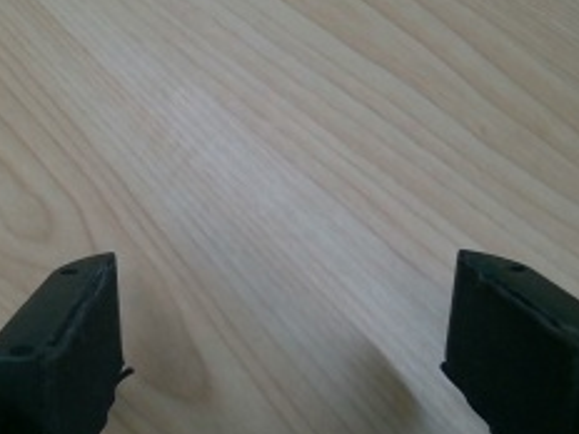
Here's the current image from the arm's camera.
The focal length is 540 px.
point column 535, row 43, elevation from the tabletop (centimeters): 0
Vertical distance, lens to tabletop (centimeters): 11
